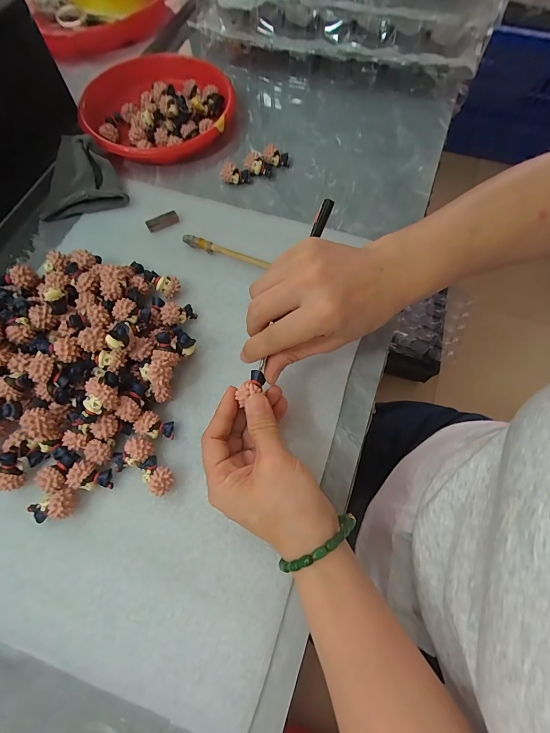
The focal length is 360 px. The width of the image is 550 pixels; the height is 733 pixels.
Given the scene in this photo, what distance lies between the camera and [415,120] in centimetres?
44.7

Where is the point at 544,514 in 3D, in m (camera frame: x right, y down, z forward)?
(0.140, 0.077, 0.185)

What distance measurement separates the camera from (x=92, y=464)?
26.7cm

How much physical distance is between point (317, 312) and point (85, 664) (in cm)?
26.8

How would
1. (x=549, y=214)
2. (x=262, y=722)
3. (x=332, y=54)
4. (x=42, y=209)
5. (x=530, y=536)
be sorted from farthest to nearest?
(x=332, y=54) > (x=42, y=209) > (x=549, y=214) > (x=262, y=722) > (x=530, y=536)

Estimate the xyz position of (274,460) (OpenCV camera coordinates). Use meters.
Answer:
(-0.001, 0.058, 0.219)

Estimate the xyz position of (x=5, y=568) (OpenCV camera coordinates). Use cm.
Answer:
(-19.0, 14.1, 25.0)

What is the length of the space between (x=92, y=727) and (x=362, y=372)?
0.30 meters

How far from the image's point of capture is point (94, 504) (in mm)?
267

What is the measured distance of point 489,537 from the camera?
0.24 metres

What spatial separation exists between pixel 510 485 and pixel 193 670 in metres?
0.23

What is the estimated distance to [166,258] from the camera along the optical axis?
1.168ft

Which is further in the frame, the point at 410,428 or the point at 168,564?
the point at 410,428

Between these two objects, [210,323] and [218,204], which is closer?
[210,323]

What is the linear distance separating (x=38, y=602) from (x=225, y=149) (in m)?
0.47

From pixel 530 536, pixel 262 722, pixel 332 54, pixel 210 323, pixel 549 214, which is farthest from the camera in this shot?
pixel 332 54

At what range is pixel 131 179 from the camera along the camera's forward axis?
15.91 inches

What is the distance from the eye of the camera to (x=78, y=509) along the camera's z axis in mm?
265

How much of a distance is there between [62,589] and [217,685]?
0.398ft

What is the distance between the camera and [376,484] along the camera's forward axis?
0.42 meters

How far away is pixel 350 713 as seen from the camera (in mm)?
192

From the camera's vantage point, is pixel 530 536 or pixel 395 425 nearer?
pixel 530 536

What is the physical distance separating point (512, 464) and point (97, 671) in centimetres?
29.1
